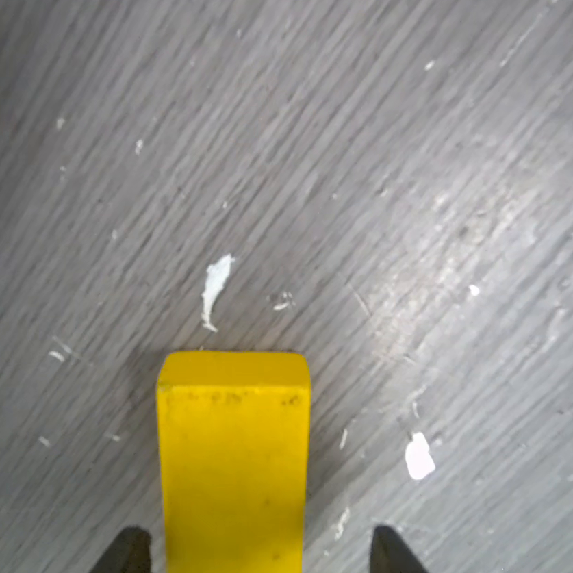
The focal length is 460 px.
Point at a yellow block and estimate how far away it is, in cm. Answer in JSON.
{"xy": [233, 400], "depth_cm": 8.4}
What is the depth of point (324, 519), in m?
0.110
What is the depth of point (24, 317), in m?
0.095
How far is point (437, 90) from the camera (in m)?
0.083
